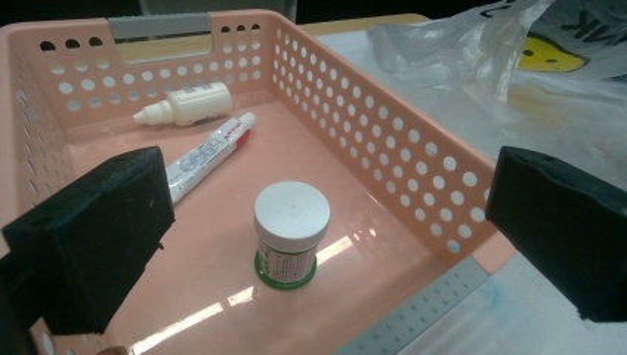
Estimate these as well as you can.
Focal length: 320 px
(1) From the camera's point of view, does the small round jar need to move closer or farther to get to the basket at (x=342, y=138)?
Solution: farther
(2) In the image, to move the basket at (x=342, y=138) to the small round jar, is the direction down or up?
Solution: down
(3) Is the small round jar small enough across to fit between gripper fingers set to 7 cm?
Solution: yes
